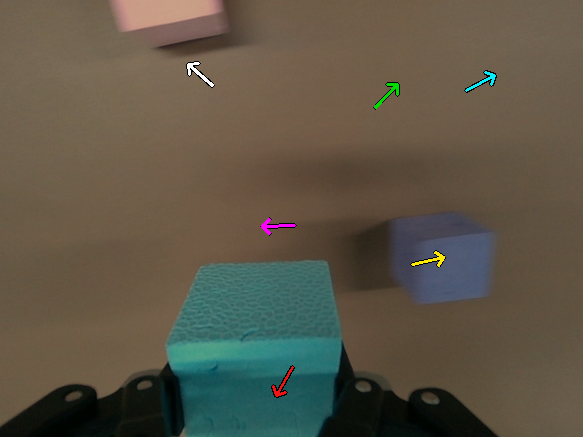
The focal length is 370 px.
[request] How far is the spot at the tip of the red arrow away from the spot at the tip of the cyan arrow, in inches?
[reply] 12.8 inches.
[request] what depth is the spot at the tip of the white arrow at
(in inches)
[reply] 11.7 inches.
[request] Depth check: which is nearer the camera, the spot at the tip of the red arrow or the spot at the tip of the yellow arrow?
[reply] The spot at the tip of the red arrow.
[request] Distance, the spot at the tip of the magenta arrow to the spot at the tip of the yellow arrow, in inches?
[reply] 6.3 inches.
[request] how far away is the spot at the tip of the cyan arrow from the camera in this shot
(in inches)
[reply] 12.5 inches.
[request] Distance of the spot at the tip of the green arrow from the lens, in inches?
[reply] 12.3 inches.
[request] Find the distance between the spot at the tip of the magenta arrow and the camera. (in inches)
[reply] 13.5 inches.
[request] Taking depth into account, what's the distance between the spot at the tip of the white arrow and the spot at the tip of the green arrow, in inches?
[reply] 7.0 inches.
